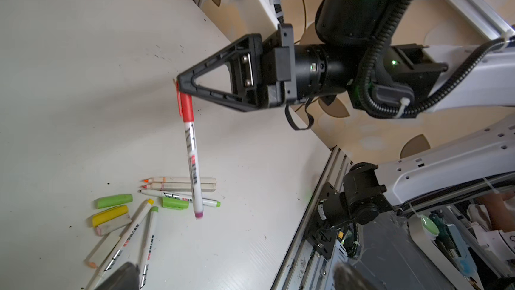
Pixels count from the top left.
If the image is split into two equal columns numbered 0 and 1 from the left, which holds the whitish cap at pixel (114, 225), column 0 or column 1?
[A] column 0 [B] column 1
Answer: A
Scanning upward from the bottom edge of the image, which of the red pen at pixel (193, 155) or the whitish cap at pixel (114, 225) do you hit first?
[A] the whitish cap [B] the red pen
Answer: A
If the red pen at pixel (193, 155) and the whitish cap at pixel (114, 225) were both pushed leftward across the camera's view, which of the whitish cap at pixel (114, 225) or the red pen at pixel (193, 155) would be in the lead?
[A] the whitish cap [B] the red pen
Answer: A
Taking image rows numbered from the bottom, is the row of the whitish cap at pixel (114, 225) minus the row of the red pen at pixel (193, 155) negative or positive?
[A] negative [B] positive
Answer: A
